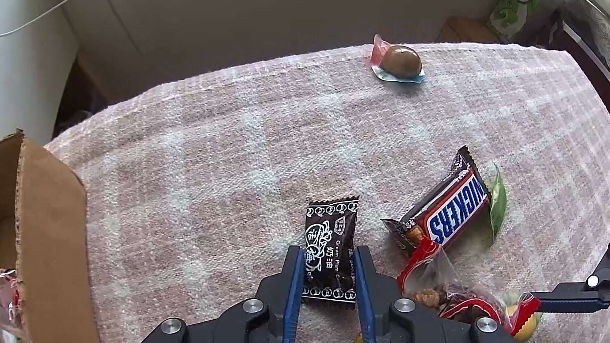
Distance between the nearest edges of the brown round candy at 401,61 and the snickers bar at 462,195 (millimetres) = 63
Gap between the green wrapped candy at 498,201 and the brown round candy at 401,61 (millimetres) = 81
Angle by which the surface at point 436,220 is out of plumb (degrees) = 85
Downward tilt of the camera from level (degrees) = 66
